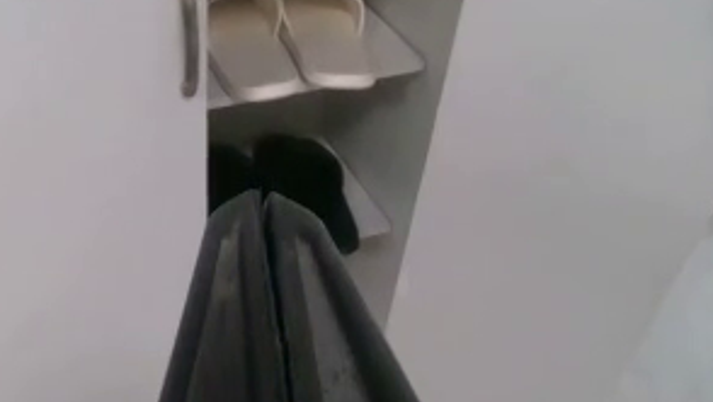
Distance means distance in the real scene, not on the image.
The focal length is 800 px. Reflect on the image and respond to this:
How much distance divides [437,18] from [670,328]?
2.691 ft

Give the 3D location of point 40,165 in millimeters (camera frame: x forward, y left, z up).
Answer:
(589, 243, 29)

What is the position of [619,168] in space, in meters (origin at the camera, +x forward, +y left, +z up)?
(0.749, -0.216, 0.027)

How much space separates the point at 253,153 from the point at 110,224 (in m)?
0.338

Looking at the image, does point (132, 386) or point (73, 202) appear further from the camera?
point (132, 386)

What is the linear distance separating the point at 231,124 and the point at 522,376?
44.5cm

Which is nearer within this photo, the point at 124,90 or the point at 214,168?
the point at 124,90

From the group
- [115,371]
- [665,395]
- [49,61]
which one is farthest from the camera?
[665,395]

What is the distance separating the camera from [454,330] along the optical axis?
0.925 m

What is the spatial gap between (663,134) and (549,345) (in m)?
0.275

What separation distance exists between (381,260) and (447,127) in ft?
0.736

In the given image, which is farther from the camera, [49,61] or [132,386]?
[132,386]

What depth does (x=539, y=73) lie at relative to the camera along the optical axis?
716mm

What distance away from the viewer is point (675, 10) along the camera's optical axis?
66.0 cm

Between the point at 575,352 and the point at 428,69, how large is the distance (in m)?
0.343

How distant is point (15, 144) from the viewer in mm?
568

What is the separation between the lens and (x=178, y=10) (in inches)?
22.30

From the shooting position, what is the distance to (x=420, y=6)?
771 millimetres

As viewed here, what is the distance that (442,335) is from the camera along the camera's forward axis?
937 mm

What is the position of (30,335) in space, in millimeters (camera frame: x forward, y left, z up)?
(694, 298, -122)

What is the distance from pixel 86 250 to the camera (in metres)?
0.664

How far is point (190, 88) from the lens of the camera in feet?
1.987

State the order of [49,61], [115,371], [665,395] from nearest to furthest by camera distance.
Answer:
[49,61] < [115,371] < [665,395]
